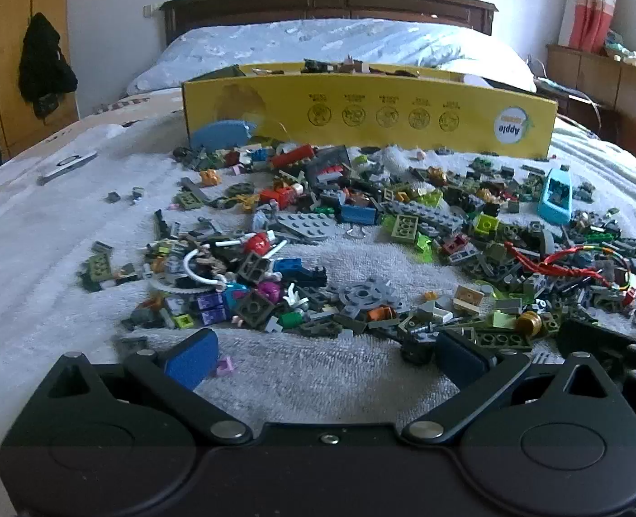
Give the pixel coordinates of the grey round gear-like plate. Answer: <367, 297>
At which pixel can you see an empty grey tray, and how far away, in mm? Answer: not in frame
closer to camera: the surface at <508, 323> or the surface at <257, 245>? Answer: the surface at <508, 323>
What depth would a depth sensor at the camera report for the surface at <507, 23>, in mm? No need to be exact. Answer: 1569 millimetres
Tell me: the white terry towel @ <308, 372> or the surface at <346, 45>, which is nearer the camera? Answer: the white terry towel @ <308, 372>
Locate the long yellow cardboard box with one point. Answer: <376, 114>
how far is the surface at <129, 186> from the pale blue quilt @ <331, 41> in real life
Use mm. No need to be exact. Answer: 1415 millimetres
